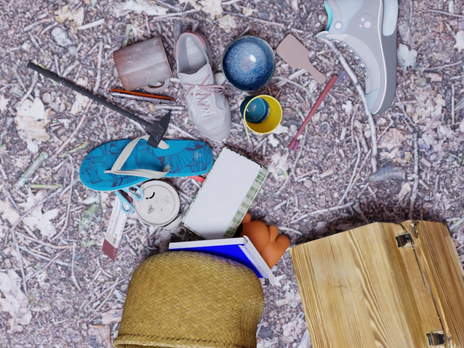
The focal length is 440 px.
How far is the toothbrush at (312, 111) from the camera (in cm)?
100.0
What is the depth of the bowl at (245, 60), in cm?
94.3
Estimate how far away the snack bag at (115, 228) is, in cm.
102.9
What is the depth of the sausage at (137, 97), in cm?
96.1
